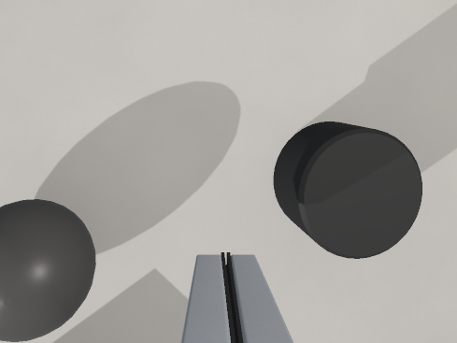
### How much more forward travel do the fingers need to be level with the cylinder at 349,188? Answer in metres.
Approx. 0.026 m.

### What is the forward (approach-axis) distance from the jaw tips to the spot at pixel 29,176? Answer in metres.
Approx. 0.038 m.

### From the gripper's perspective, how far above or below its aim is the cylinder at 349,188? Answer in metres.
0.013 m up.

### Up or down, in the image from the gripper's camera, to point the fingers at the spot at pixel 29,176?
Up.

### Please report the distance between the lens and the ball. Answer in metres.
Approx. 0.111 m.

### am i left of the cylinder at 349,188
Yes.

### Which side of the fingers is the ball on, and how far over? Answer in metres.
0.056 m left.

